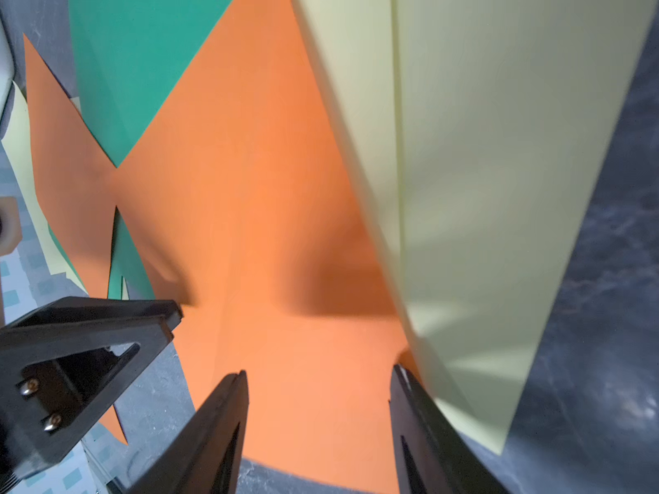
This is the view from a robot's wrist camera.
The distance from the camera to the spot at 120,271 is 23.2 cm.
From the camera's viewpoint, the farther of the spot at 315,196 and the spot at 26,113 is the spot at 26,113.
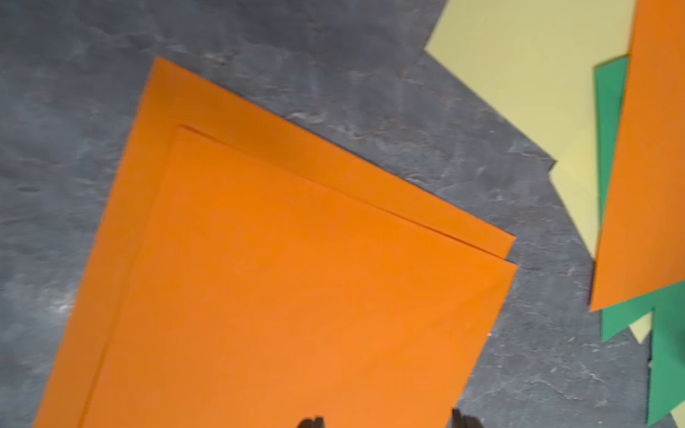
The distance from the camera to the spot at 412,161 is 17.7 cm.
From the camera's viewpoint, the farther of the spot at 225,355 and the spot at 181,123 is the spot at 225,355.
